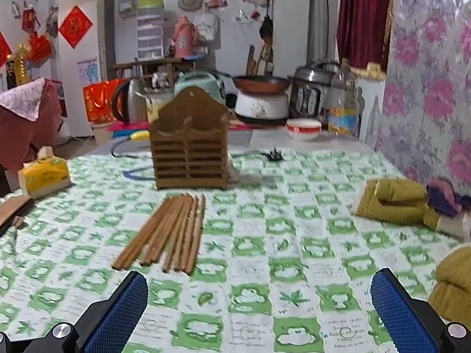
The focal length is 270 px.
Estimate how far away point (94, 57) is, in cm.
199.6
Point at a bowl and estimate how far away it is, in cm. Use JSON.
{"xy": [303, 130], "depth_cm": 88.5}
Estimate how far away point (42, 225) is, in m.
0.367
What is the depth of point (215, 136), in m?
0.486
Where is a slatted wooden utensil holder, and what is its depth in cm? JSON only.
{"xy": [189, 132], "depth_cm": 48.1}
